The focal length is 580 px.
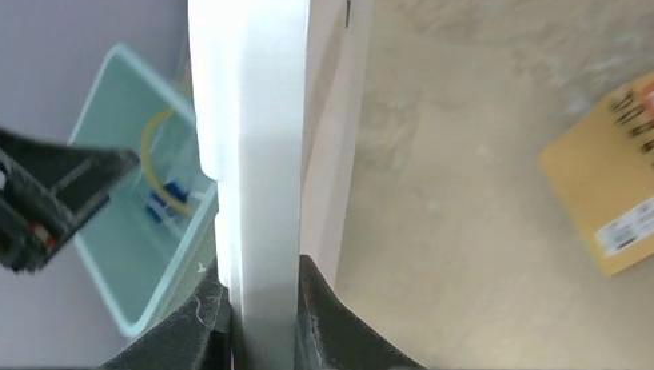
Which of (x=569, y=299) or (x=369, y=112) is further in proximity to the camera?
(x=369, y=112)

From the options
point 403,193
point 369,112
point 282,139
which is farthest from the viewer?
point 369,112

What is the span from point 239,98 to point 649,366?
0.40 metres

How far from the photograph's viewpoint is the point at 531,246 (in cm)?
45.5

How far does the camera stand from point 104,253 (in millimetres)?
616

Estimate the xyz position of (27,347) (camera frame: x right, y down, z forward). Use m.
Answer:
(-0.395, 0.214, 0.717)

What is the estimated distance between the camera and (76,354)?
0.77 meters

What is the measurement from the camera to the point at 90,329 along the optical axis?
786 millimetres

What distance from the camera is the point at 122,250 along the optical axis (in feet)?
2.10

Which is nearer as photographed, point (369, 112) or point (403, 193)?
point (403, 193)

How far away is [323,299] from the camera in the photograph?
0.356 feet

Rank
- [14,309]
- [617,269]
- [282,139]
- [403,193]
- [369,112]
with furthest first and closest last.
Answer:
1. [14,309]
2. [369,112]
3. [403,193]
4. [617,269]
5. [282,139]

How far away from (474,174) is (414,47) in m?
0.14

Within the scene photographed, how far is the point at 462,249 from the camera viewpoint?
49.0 centimetres

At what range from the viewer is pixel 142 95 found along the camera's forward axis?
0.70m

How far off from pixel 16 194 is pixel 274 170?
32.1 centimetres

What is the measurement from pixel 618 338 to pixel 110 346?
667 millimetres

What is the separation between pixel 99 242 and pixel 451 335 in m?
0.40

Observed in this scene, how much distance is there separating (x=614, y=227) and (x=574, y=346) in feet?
0.29

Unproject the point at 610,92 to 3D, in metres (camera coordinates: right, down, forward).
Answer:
(0.189, -0.062, 0.412)

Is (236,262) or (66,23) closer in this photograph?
(236,262)

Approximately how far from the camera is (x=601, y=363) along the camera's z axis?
40.9 centimetres

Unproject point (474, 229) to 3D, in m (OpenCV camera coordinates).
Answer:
(0.119, 0.036, 0.487)
